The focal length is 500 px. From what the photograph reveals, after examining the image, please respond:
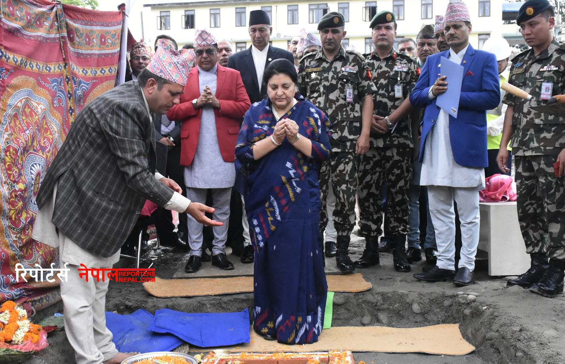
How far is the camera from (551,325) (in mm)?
3373

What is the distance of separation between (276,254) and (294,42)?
15.3 feet

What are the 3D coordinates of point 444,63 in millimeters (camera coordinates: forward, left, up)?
(4449, -1423, 1043)

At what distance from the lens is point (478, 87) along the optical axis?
14.3 ft

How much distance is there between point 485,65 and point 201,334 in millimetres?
3229

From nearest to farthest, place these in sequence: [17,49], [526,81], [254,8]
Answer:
[17,49], [526,81], [254,8]

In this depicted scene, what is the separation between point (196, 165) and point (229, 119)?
1.82 ft

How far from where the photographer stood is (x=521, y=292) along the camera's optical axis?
405 centimetres

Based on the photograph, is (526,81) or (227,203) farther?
(227,203)

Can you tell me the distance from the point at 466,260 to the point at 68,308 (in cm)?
327

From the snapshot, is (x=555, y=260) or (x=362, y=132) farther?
(x=362, y=132)

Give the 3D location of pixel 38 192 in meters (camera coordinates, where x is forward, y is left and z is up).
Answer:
(2.91, 1.44, -0.06)

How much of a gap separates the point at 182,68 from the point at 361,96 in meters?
2.27

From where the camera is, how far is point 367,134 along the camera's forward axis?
4779mm

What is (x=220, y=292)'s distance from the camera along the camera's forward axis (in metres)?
4.23

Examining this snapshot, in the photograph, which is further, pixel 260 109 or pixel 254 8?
pixel 254 8

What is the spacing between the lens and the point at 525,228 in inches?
165

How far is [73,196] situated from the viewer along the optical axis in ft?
9.36

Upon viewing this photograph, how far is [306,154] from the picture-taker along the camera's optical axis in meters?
3.61

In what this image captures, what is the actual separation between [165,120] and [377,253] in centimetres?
274

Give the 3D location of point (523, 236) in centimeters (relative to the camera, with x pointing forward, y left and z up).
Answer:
(424, -202, -46)

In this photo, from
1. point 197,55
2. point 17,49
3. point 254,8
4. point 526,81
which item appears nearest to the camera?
point 17,49

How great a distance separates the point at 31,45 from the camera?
3716 mm
